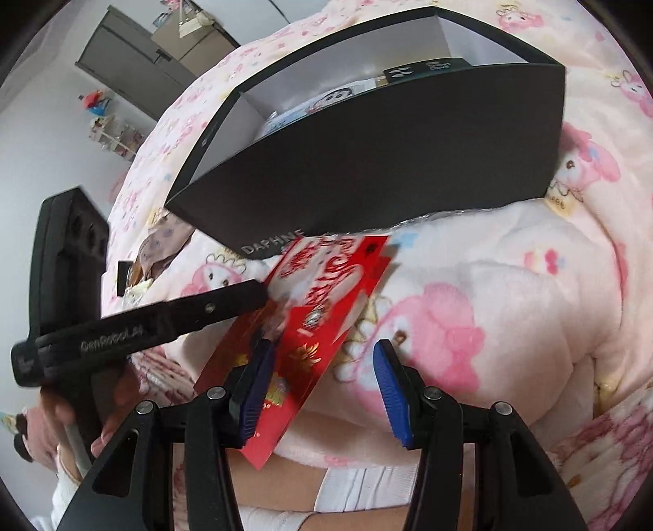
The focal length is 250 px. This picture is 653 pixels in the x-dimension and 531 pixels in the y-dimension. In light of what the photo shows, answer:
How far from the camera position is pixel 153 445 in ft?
0.162

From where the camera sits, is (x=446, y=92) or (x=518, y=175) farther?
(x=518, y=175)

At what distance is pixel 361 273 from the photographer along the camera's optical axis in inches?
5.60

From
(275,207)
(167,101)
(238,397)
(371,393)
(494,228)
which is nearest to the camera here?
(238,397)

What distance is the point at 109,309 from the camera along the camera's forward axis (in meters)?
0.423

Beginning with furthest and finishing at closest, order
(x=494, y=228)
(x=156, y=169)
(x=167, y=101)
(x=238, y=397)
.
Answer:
(x=167, y=101) > (x=156, y=169) > (x=494, y=228) > (x=238, y=397)

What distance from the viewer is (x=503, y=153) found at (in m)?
0.107

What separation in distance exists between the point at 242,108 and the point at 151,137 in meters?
1.041

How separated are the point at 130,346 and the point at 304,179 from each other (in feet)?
0.436

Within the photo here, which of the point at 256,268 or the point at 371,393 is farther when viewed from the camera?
the point at 256,268

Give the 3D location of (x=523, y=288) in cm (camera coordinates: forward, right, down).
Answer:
(9.6, 9.9, 0.4)

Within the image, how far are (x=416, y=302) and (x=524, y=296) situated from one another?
0.057m

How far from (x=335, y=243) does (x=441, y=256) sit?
72 millimetres

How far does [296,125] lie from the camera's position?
0.368 ft

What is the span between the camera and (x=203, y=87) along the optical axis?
2.268 feet

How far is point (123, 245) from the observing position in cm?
48.2

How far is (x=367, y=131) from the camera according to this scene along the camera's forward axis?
0.113 meters

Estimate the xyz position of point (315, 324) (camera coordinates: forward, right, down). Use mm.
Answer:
(135, -4, 24)

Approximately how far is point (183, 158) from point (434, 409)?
588 millimetres

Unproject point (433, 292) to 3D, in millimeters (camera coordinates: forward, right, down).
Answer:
(118, 55, 6)

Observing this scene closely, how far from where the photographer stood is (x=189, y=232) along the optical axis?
0.326 metres

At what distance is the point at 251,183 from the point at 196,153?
0.381 ft

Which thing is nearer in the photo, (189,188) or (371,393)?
(371,393)
